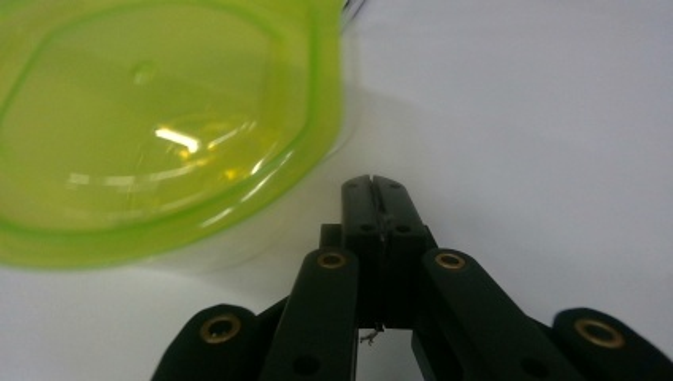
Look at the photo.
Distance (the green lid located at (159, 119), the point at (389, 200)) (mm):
109
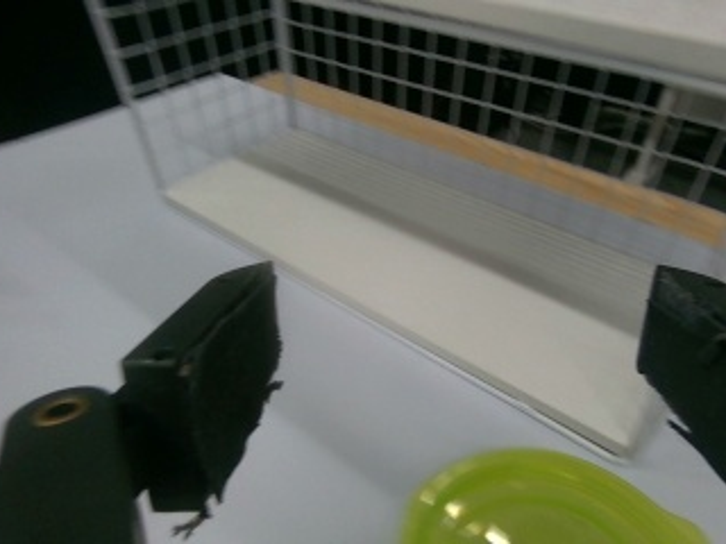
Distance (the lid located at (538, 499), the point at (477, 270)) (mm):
159
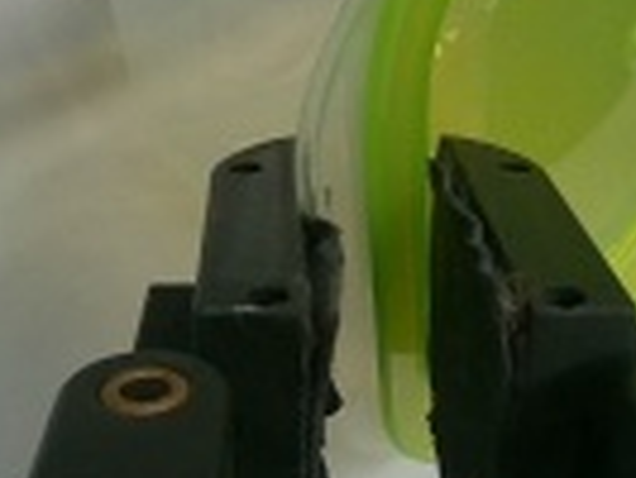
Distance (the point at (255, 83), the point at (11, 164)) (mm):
44
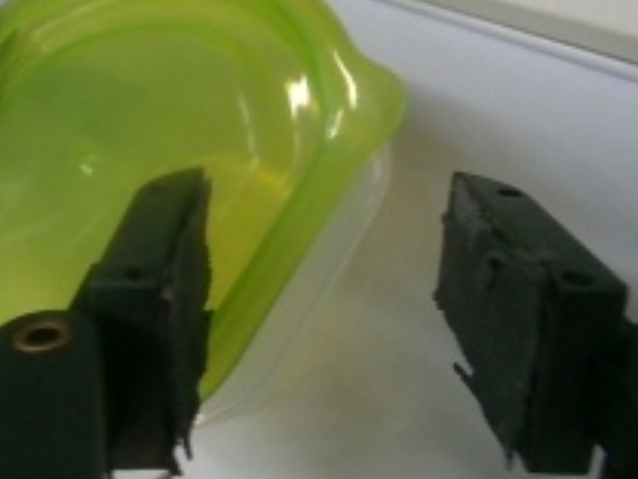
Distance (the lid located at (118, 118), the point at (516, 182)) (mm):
95
